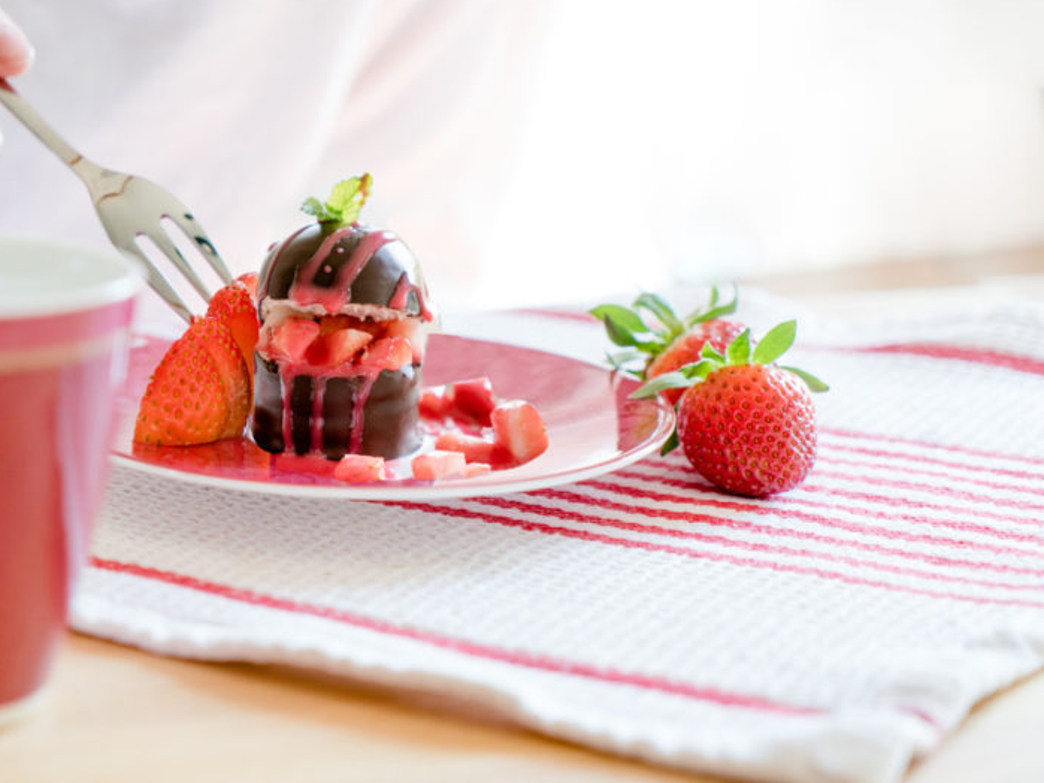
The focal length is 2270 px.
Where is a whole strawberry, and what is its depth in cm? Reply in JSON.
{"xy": [744, 414], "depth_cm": 65.4}
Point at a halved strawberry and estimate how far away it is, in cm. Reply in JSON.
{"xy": [197, 390], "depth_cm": 67.6}
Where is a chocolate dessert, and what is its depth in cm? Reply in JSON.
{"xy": [339, 336], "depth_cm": 69.2}
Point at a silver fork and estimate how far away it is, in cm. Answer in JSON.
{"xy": [126, 205], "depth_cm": 72.6}
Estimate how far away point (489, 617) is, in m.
0.569
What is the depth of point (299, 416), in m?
0.694
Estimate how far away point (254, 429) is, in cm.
70.8
